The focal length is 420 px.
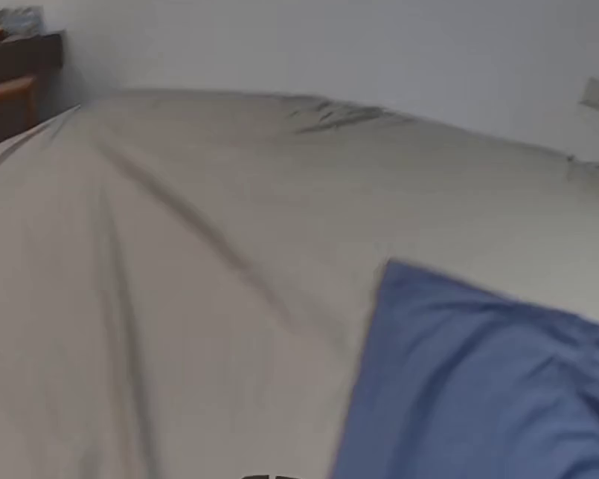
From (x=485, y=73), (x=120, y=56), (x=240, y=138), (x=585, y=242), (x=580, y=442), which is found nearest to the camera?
(x=580, y=442)

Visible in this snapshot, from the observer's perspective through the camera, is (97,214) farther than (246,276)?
Yes

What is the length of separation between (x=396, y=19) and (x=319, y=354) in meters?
1.233

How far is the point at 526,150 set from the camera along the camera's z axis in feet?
4.356

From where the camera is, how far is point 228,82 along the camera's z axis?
142.6 cm

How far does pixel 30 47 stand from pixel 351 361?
1567 millimetres

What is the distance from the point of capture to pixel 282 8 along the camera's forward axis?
1.288 meters

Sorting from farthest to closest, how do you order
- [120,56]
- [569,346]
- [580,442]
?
[120,56] → [569,346] → [580,442]

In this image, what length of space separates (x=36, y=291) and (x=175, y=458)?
28.9 cm

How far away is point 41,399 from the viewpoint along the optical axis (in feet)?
0.999

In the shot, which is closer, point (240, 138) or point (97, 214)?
point (97, 214)

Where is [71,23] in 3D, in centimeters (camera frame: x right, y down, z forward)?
(-86.1, -86.8, 136.5)

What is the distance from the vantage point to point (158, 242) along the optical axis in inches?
21.73

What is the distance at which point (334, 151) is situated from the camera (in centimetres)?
98.4

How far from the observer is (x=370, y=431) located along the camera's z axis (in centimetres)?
31.8

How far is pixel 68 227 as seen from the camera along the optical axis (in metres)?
0.574

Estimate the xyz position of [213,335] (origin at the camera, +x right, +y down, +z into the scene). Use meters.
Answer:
(-0.085, 0.094, 0.403)

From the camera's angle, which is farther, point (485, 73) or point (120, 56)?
point (120, 56)

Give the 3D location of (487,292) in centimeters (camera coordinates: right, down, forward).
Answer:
(24.5, 6.4, 51.5)

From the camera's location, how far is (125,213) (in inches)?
24.58

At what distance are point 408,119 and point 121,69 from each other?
3.474ft

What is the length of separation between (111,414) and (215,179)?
528 millimetres

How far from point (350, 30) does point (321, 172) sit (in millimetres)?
726
